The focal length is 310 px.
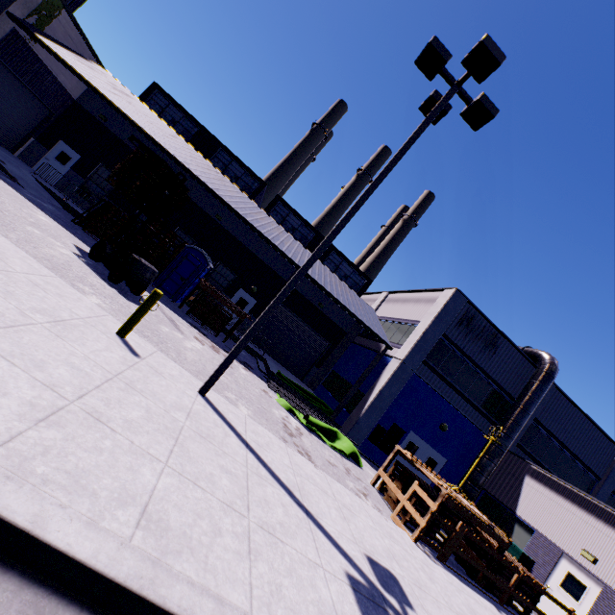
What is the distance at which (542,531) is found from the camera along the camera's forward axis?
13.7 meters

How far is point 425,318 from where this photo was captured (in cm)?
1727

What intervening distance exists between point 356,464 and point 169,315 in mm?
9725

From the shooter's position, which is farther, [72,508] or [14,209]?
[14,209]

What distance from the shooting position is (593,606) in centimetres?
1112

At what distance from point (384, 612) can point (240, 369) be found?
9.58 m

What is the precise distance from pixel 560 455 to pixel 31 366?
25.8 meters

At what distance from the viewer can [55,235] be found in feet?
34.0

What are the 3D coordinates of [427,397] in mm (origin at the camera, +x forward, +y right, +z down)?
(16828, 6547, 4917)

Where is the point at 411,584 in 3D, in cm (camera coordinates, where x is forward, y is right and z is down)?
(584, 198, 527)

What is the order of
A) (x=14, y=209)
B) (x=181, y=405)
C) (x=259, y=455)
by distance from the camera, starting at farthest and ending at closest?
(x=14, y=209) → (x=259, y=455) → (x=181, y=405)

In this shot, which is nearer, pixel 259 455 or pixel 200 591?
pixel 200 591

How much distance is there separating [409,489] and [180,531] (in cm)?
861

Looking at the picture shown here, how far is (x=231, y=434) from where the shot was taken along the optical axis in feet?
19.5

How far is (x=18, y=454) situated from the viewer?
8.36 feet

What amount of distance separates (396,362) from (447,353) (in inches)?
123

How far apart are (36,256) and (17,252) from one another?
45.9 inches

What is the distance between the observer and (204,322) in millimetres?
15430

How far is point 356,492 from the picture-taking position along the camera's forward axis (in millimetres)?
9250

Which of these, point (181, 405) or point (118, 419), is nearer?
point (118, 419)

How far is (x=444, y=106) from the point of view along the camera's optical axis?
7707mm

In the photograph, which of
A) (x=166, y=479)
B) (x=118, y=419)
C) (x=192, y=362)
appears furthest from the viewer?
(x=192, y=362)

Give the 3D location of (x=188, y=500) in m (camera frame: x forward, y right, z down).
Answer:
(3.51, -1.36, 2.20)
